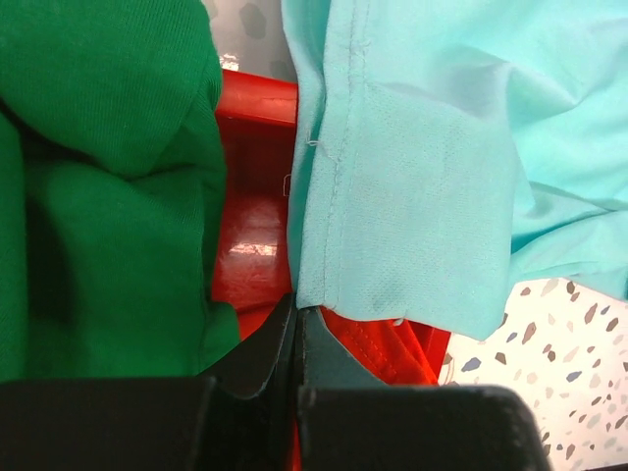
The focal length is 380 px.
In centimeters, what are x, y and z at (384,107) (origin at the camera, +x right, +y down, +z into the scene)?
(2.3, -4.8, 14.0)

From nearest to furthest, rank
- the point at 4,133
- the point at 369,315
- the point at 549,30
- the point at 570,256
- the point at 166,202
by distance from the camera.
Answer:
the point at 4,133 → the point at 166,202 → the point at 369,315 → the point at 549,30 → the point at 570,256

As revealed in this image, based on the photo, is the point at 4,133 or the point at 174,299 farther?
the point at 174,299

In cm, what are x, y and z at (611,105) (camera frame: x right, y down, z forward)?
(20.1, -9.2, 26.0)

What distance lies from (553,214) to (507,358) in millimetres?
130

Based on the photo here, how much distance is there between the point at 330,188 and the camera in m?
0.132

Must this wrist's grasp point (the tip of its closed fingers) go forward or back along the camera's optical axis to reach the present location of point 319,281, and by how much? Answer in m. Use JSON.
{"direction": "back", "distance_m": 0.018}

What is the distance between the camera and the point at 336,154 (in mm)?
132

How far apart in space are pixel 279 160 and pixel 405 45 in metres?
0.083

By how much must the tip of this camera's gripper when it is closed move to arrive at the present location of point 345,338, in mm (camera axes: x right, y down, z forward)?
(19, 19, 18)

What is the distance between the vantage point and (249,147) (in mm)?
179

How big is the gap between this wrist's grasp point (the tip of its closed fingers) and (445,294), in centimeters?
6.1

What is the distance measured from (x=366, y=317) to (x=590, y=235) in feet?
0.757

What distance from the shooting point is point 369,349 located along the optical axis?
167 mm

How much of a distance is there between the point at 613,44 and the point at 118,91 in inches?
11.69

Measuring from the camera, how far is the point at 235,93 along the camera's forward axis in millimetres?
115

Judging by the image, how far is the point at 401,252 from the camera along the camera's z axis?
5.82 inches

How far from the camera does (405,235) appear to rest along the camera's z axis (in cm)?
14.9

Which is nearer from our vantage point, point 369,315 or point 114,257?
point 114,257

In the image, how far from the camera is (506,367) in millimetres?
324

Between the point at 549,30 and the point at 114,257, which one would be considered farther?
the point at 549,30

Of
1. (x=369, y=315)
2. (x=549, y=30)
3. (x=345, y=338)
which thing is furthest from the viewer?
(x=549, y=30)

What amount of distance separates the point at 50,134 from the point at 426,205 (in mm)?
127

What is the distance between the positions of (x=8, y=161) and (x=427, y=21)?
18.5 cm

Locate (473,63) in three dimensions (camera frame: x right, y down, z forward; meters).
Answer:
(0.082, -0.094, 0.203)

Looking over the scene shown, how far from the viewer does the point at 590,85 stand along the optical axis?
249mm

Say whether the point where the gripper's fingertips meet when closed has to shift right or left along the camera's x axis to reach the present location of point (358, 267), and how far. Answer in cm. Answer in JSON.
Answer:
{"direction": "right", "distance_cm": 2.2}
